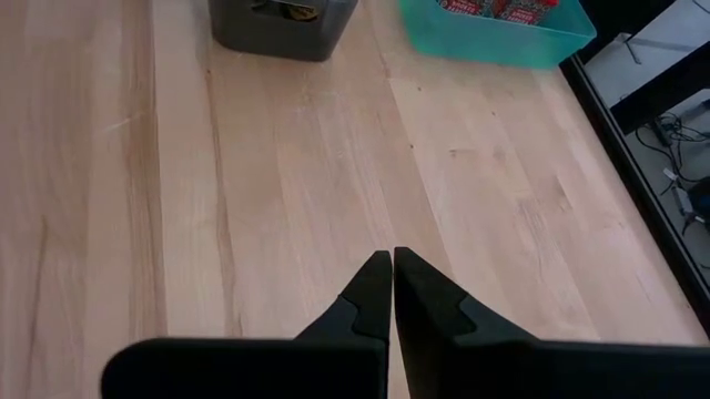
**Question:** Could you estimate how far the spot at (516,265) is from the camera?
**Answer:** 0.359 m

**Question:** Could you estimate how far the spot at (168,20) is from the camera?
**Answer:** 0.345 m

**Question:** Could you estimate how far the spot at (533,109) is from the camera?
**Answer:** 0.472 m

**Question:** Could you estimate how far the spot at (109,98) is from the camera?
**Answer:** 0.295 m

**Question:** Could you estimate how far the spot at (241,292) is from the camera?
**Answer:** 0.267 m

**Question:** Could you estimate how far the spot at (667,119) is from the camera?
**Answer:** 2.282 m

